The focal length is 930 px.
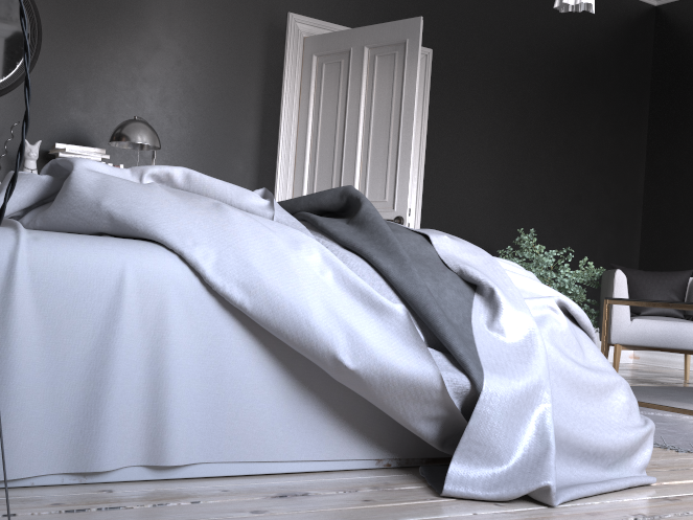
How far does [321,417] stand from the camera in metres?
2.49

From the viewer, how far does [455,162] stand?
7.88 meters

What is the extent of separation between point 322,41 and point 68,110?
77.7 inches

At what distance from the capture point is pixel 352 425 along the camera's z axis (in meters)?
2.55

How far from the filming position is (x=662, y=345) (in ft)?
22.1

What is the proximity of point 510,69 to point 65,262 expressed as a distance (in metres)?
6.70

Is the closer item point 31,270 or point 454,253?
point 31,270

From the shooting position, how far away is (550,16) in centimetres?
850

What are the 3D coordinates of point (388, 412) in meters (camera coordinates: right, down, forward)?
(0.11, 0.40, 2.42)

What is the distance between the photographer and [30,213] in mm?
2454

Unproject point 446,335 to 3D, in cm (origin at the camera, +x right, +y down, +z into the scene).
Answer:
(26, 19, 240)

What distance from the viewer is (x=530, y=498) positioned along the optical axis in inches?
94.1

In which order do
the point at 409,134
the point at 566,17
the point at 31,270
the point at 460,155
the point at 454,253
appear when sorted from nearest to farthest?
the point at 31,270, the point at 454,253, the point at 409,134, the point at 460,155, the point at 566,17

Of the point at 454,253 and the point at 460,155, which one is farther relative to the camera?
the point at 460,155

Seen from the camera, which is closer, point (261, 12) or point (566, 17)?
point (261, 12)

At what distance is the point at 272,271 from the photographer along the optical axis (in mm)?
2320

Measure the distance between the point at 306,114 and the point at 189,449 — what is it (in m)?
4.91

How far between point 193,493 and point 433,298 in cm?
80

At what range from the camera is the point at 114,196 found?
91.5 inches

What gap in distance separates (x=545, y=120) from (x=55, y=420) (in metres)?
7.06

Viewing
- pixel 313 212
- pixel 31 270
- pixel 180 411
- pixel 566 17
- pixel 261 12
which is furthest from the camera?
pixel 566 17

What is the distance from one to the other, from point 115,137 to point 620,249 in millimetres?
5426

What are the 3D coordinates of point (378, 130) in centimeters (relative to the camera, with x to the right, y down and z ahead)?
(22, -90, 649)
